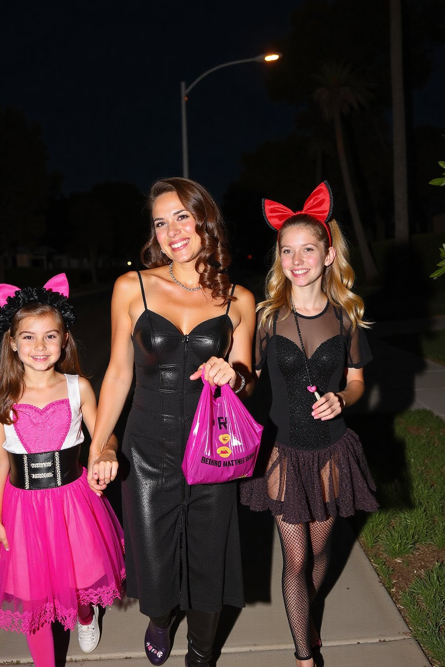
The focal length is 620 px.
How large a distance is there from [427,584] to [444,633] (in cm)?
46

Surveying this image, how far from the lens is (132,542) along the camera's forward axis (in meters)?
2.66

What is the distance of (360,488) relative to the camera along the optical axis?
8.88 feet

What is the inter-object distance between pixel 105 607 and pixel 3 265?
39.4 m

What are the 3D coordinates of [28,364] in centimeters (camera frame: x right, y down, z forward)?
(-87, 14, 272)

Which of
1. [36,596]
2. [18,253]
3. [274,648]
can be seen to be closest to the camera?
[36,596]

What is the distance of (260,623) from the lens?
3.19 m

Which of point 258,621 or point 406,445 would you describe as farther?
point 406,445

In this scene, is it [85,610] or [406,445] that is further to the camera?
[406,445]

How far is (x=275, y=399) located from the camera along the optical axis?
110 inches

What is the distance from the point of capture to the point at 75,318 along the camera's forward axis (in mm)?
2839

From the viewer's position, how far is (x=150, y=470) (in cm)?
256

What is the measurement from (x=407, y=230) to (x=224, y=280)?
1863 cm

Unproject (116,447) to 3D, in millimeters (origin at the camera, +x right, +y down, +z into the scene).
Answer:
(-453, 488, 2613)

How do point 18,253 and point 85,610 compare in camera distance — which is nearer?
point 85,610

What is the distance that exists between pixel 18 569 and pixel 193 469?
92cm

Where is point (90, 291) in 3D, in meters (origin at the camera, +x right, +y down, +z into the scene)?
(-9.47, -3.05, 43.93)

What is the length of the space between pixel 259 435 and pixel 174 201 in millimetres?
1051

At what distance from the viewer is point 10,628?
8.57ft

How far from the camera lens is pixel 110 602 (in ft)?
9.03

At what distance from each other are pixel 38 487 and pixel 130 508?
415mm

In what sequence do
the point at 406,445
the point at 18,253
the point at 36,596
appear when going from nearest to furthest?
the point at 36,596 → the point at 406,445 → the point at 18,253

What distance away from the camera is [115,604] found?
3426 millimetres
